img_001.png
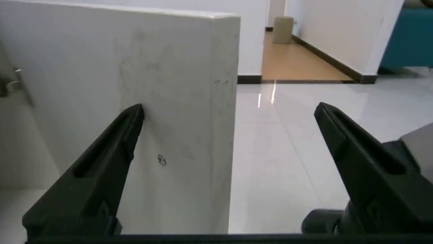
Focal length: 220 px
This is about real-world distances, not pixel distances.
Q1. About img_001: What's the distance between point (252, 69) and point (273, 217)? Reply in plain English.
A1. As the crow flies, point (252, 69) to point (273, 217) is 1.19 m.

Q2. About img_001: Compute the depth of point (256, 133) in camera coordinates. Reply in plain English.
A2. Along the camera's viewing axis, point (256, 133) is 1.27 m out.

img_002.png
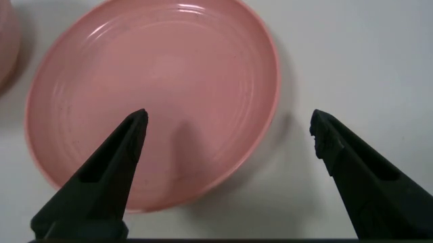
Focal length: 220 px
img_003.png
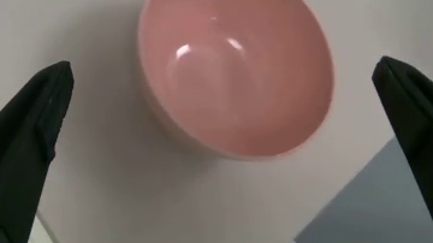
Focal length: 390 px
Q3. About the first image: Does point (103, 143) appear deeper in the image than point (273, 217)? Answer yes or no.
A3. No.

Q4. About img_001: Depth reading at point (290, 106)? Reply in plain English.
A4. In camera coordinates, point (290, 106) has a depth of 1.60 m.

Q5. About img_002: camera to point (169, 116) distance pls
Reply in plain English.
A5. Point (169, 116) appears at a camera distance of 0.15 m.

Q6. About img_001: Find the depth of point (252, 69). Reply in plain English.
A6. In camera coordinates, point (252, 69) has a depth of 1.71 m.

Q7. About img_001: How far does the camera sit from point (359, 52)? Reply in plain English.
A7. Point (359, 52) has a depth from the camera of 2.12 m.

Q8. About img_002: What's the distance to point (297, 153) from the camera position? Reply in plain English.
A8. The estimated depth of point (297, 153) from the camera is 0.13 m.

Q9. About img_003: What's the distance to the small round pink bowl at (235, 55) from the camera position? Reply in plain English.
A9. The camera sees the small round pink bowl at (235, 55) at a depth of 0.34 m.

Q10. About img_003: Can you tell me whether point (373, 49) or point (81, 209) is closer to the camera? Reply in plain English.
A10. Of point (373, 49) and point (81, 209), the lower depth value goes to point (81, 209).

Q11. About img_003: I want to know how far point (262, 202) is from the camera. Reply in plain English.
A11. The camera is separated from point (262, 202) by 0.33 m.

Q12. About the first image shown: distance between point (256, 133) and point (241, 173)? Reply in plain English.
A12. Point (256, 133) and point (241, 173) sit about 0.34 m from each other.

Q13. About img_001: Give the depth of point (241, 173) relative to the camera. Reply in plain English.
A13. From the lens, point (241, 173) is about 1.00 m away.

